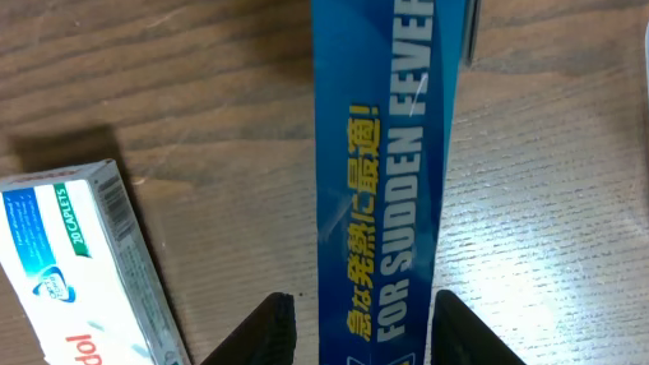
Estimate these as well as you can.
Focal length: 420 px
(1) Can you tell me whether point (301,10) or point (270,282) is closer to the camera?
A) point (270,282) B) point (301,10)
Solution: B)
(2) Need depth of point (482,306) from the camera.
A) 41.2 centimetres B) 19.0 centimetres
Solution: B)
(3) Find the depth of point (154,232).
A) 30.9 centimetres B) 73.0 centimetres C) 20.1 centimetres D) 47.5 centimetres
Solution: C)
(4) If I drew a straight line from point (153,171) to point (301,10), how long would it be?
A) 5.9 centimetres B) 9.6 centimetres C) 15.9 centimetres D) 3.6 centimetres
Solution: B)
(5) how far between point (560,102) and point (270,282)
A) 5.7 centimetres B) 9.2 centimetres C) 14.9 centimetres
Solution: C)
